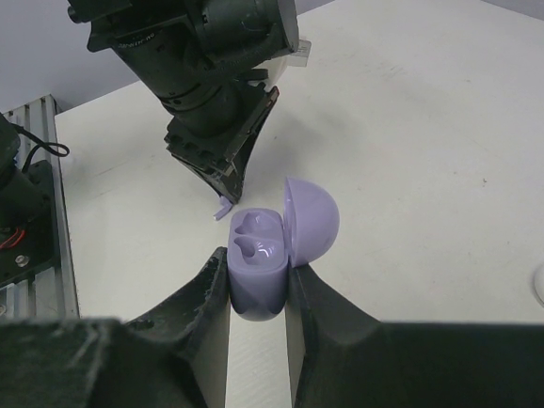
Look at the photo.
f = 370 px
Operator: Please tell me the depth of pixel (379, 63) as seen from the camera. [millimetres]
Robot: 535 mm
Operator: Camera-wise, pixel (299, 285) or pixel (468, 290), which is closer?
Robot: Pixel (299, 285)
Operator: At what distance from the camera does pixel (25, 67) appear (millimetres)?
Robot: 616 mm
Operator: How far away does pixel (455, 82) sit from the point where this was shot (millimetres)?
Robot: 478 mm
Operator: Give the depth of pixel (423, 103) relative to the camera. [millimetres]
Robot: 459 mm
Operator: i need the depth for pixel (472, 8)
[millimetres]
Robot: 594 mm
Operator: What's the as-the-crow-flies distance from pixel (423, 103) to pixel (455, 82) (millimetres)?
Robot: 62 mm
